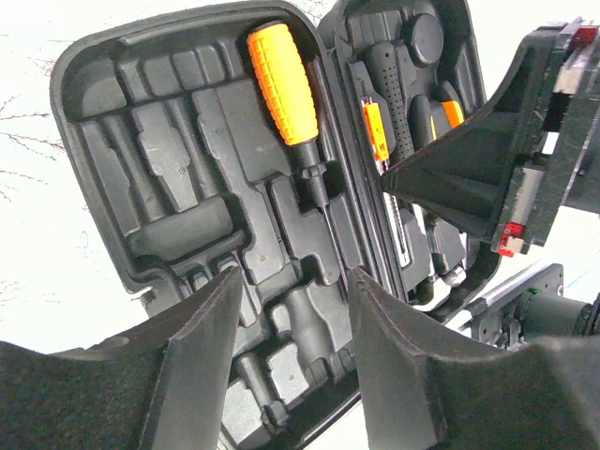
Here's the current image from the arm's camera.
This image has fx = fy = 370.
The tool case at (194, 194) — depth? 18.1 centimeters
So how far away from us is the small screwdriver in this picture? 19.2 centimeters
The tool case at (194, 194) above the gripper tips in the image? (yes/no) yes
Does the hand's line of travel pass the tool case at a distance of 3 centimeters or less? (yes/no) no
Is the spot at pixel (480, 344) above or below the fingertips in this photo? below
